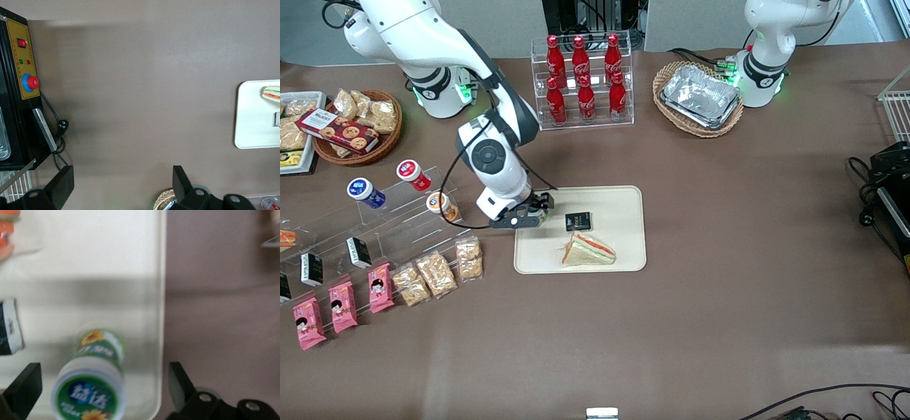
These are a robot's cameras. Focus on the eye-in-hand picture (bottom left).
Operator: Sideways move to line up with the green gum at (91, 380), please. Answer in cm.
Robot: 1.0 cm to the left
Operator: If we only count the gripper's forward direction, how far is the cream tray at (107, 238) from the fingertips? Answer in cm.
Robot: roughly 7.2 cm
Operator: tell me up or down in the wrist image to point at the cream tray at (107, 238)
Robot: up
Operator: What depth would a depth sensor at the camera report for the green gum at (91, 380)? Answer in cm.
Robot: roughly 14.4 cm
